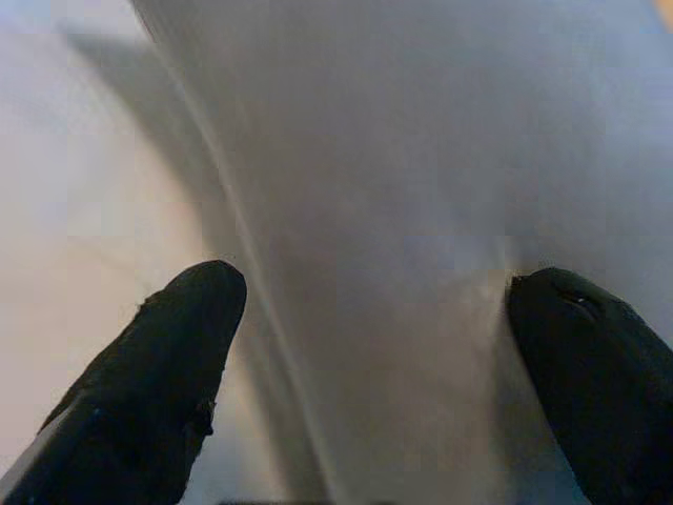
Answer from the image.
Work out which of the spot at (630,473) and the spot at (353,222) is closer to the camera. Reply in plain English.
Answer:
The spot at (630,473) and the spot at (353,222) differ in depth, and the closer of them is the spot at (630,473).
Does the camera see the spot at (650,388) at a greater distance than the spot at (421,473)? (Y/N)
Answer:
N
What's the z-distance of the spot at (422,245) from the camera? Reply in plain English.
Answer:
The camera is separated from the spot at (422,245) by 10.4 centimetres.
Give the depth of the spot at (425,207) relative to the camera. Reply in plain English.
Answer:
The range from the camera to the spot at (425,207) is 10.5 centimetres.
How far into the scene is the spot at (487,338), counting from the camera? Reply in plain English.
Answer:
The z-distance from the camera to the spot at (487,338) is 9.7 centimetres.
